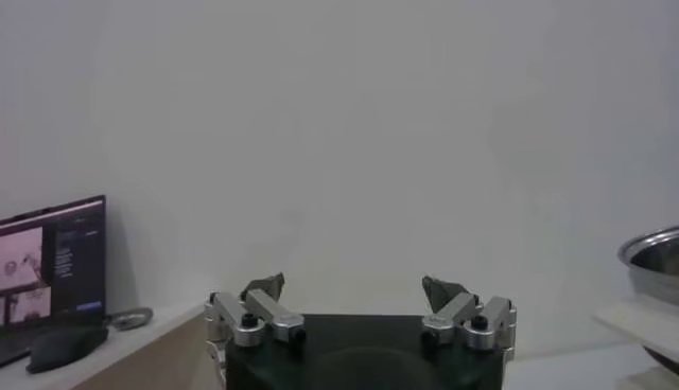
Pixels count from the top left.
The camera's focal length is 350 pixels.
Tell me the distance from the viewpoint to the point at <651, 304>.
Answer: 25.9cm
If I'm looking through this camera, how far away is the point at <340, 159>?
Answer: 64.2cm
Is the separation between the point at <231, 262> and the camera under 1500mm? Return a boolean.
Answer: True
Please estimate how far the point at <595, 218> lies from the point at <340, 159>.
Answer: 43.6cm
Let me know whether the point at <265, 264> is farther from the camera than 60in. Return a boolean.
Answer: False
